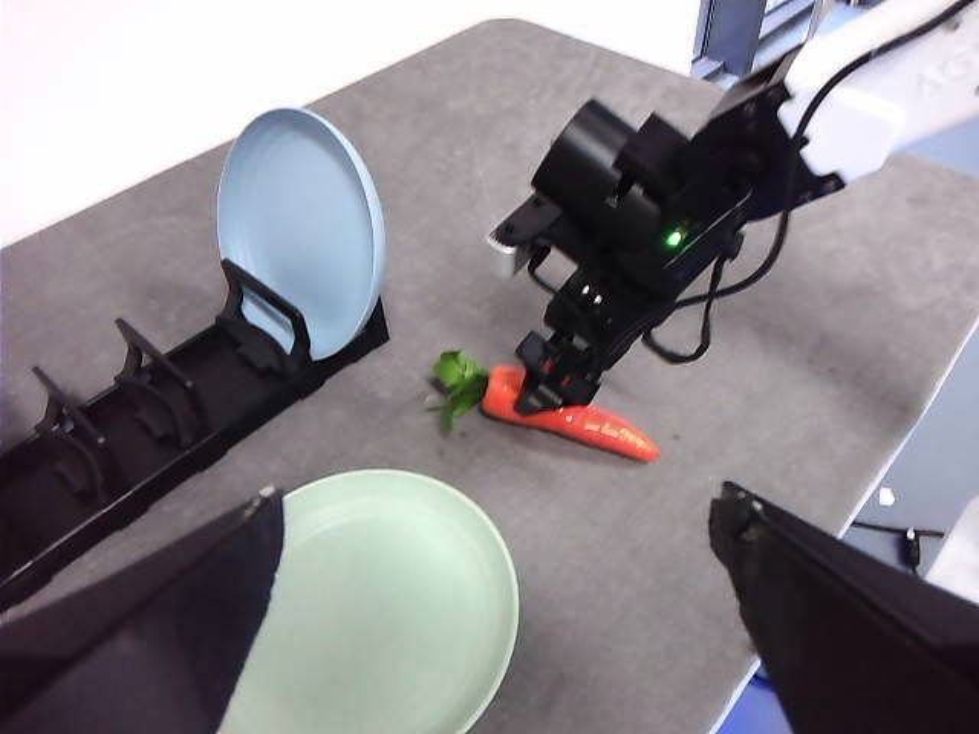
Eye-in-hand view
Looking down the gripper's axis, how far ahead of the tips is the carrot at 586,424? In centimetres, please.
35.8 centimetres

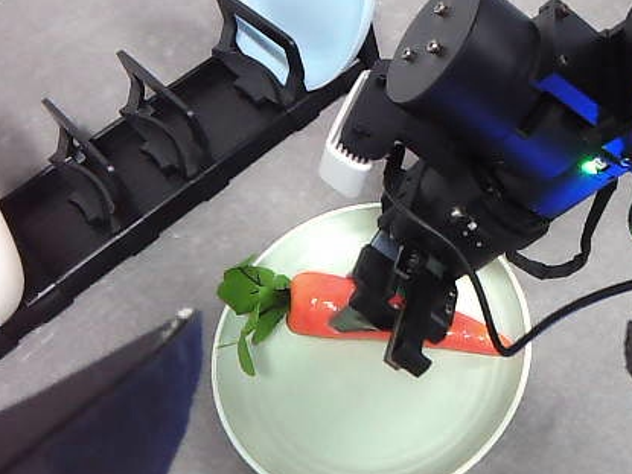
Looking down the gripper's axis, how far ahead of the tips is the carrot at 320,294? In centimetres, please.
27.6 centimetres

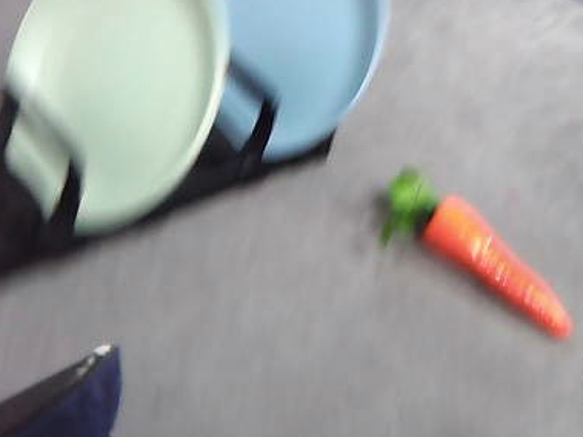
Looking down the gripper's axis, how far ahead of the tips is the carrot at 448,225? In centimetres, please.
39.3 centimetres

